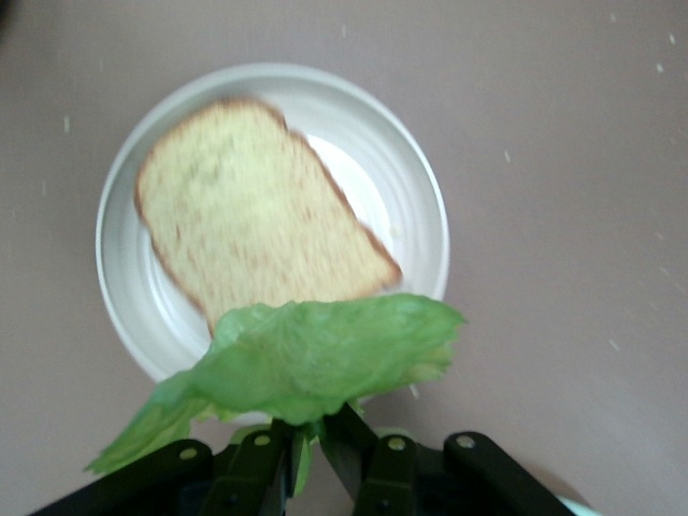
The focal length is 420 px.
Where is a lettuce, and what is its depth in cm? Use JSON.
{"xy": [290, 362], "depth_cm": 14.9}
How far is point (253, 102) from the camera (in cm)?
23.4
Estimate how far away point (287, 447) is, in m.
0.12
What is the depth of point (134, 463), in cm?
10.8
